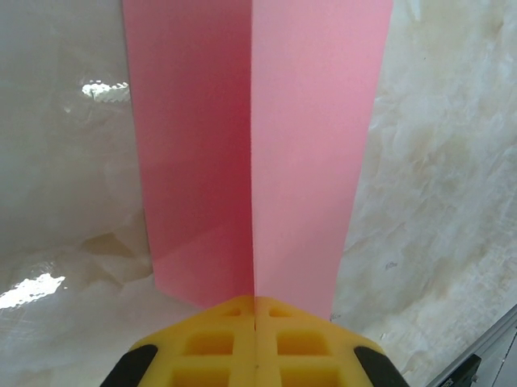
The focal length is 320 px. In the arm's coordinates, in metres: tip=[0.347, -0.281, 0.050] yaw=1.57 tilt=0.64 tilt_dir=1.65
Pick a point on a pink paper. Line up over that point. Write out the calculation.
Pink paper: pixel (309, 68)
Spot straight below the gripper: (210, 267)
Error right in the picture ≈ 0.044 m
Error up in the picture ≈ 0.066 m
Picture right, in the arm's axes = (cos(yaw), sin(yaw)) = (cos(1.57), sin(1.57)) = (0.001, 1.000)
Picture up, in the arm's axes = (-sin(yaw), cos(yaw)) = (-1.000, 0.001)
Move = error right · picture right + error up · picture up = 0.044 · (0.001, 1.000) + 0.066 · (-1.000, 0.001) = (-0.066, 0.044) m
New position = tip + move = (0.347, -0.281) + (-0.066, 0.044) = (0.281, -0.237) m
Distance to move = √((-0.066)² + 0.044²) = 0.079 m
Already lined up (within 0.02 m)? 0.079 ≥ 0.02, so no
